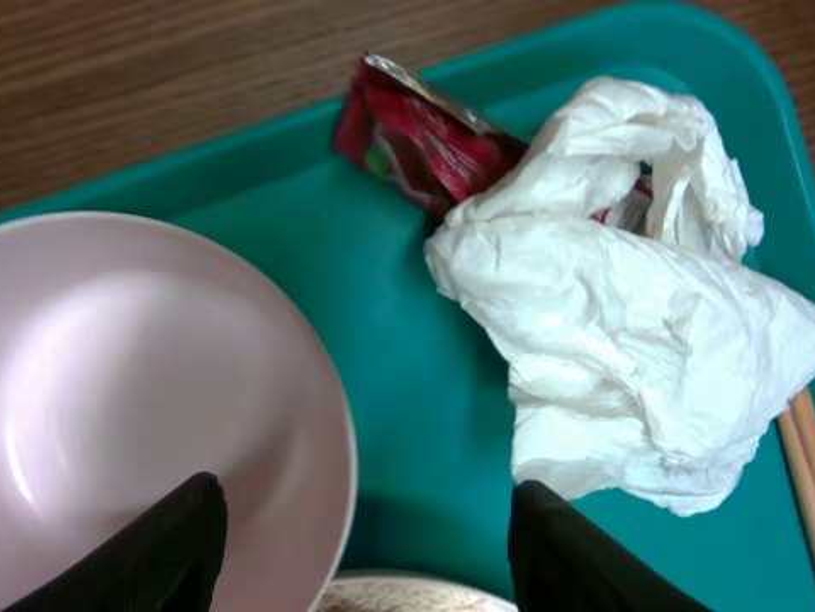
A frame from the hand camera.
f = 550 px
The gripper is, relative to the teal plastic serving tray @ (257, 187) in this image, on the right.
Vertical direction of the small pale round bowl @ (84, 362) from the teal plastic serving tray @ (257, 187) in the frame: down
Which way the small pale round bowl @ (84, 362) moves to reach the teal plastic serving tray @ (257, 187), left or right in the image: right.
